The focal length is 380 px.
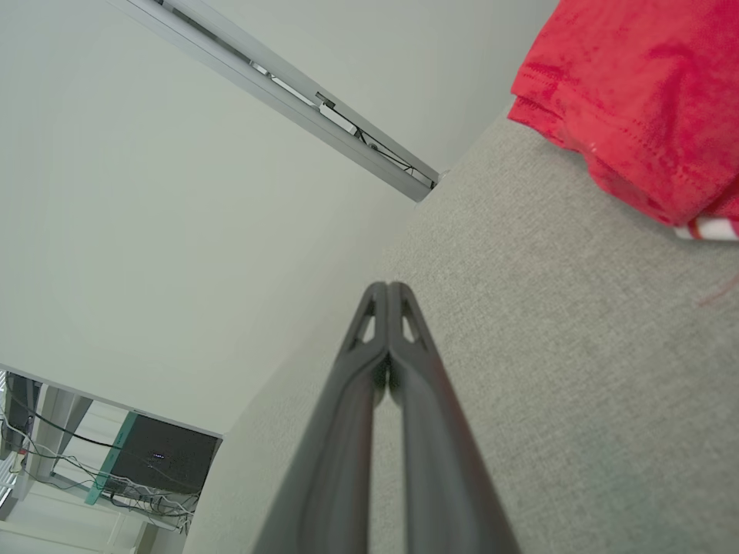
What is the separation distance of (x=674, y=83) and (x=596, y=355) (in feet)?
0.345

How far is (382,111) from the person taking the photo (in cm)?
63.5

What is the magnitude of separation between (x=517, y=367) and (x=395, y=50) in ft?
1.840

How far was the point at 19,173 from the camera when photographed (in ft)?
2.285

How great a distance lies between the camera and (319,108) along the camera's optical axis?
646 mm

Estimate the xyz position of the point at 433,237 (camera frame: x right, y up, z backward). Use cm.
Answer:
(5.6, 3.6, -33.0)

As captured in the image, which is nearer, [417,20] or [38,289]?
[417,20]

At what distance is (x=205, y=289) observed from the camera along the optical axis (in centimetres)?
86.5

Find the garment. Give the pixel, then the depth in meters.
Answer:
(687, 100), 0.119 meters

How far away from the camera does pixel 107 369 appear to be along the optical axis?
1027 mm

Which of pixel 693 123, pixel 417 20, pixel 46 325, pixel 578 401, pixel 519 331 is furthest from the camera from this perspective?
pixel 46 325

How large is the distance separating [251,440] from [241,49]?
1.895 feet

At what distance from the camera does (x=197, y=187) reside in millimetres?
720

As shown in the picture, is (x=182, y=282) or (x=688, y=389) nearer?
(x=688, y=389)

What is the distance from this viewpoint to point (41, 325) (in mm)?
922

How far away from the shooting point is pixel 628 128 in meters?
0.129

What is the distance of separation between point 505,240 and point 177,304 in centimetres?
84.6

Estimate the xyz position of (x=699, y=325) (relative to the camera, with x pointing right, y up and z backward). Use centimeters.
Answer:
(11.6, -1.7, -12.3)
